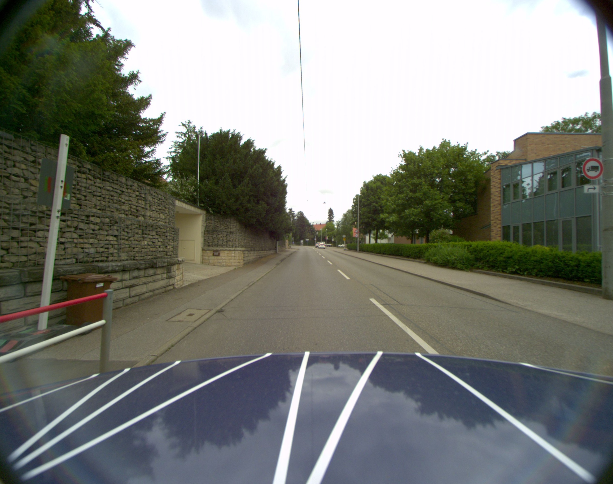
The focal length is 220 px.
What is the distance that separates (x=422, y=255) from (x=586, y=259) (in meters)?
9.87

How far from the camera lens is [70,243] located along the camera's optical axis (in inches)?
151

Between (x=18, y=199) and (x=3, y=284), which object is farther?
(x=18, y=199)

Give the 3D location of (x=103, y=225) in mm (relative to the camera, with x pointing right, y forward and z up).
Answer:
(-4240, 4462, 386)

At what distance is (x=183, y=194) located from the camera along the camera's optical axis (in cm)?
1238

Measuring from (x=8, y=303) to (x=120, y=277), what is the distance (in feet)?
5.47

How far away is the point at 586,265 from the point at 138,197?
13.2 meters

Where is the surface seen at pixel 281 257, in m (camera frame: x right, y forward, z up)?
(-2.61, 21.23, -1.34)

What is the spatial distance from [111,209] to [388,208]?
21.8 m

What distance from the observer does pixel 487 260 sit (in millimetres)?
10425

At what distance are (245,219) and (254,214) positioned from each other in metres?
0.65

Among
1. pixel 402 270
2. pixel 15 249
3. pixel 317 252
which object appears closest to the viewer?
pixel 15 249

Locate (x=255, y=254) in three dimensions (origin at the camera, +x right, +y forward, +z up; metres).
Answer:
(-4.08, 16.87, -0.76)

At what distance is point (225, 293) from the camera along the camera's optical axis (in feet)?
22.9

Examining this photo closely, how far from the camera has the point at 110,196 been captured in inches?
190

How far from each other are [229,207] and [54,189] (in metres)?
9.54

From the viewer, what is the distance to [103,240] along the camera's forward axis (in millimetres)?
4451

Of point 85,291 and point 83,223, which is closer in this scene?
point 85,291

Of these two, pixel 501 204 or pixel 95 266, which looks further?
pixel 501 204

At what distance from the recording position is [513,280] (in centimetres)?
863

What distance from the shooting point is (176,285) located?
6643mm

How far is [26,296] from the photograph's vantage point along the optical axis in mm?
3114

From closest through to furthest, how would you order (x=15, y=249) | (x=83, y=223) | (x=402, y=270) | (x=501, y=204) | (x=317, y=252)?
(x=15, y=249) < (x=83, y=223) < (x=402, y=270) < (x=501, y=204) < (x=317, y=252)
